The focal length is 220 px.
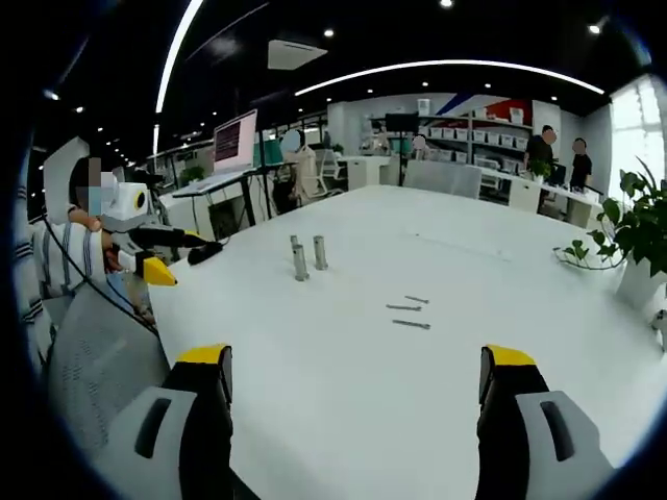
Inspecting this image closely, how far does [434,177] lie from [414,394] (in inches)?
43.15

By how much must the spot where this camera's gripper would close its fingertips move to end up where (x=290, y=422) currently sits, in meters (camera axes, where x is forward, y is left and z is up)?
(0.040, 0.059, -0.106)

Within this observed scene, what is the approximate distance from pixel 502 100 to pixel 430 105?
189.9 cm

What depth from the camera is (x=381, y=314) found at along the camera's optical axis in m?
0.31

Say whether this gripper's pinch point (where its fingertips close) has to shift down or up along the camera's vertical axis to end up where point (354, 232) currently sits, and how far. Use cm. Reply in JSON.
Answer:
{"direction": "up", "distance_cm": 11.7}

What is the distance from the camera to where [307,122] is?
17.773 feet

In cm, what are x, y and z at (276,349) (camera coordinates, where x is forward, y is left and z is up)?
(25.4, 8.9, -12.3)

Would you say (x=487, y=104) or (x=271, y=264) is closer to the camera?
(x=271, y=264)

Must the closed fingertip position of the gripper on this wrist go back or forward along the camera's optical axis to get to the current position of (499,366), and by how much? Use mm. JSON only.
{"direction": "back", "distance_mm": 54}

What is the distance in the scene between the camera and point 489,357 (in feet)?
0.27

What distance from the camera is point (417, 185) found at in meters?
1.12

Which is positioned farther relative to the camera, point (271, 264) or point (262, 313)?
point (271, 264)

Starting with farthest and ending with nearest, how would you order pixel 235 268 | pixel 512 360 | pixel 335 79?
pixel 335 79 → pixel 235 268 → pixel 512 360

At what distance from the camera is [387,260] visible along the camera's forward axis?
44.1 centimetres

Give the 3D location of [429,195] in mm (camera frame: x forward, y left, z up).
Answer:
(970, -400, 277)

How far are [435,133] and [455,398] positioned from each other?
5.50 m

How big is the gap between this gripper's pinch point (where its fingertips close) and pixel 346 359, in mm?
131

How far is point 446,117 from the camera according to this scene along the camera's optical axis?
4002 millimetres

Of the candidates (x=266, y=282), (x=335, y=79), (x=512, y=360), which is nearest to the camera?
(x=512, y=360)

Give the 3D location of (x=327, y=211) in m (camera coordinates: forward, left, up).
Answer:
(0.764, 0.063, 0.146)

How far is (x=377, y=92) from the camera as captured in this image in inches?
183.58

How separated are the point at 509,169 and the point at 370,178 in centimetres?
313.7

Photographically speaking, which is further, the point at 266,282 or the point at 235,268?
the point at 235,268

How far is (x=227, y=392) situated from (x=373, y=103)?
6.33 meters

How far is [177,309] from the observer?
0.31m

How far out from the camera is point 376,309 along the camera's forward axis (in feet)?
1.04

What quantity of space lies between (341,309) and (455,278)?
0.716ft
